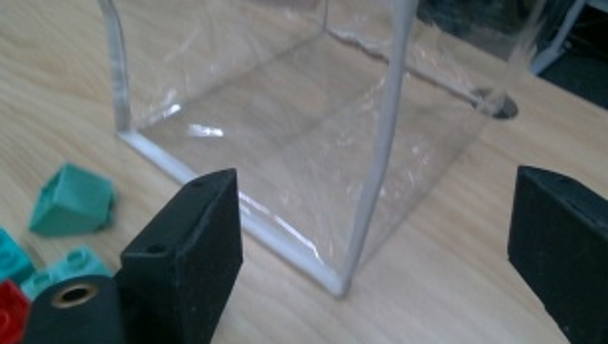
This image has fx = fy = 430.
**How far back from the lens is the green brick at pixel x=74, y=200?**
25.8 centimetres

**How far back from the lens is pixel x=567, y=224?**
7.5 centimetres

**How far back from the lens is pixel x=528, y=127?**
37.0 centimetres

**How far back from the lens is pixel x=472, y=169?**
32.8 centimetres

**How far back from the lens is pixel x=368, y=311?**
24.4 centimetres

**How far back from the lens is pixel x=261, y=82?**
38.4 centimetres

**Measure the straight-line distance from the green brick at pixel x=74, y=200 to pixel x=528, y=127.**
35.6 centimetres

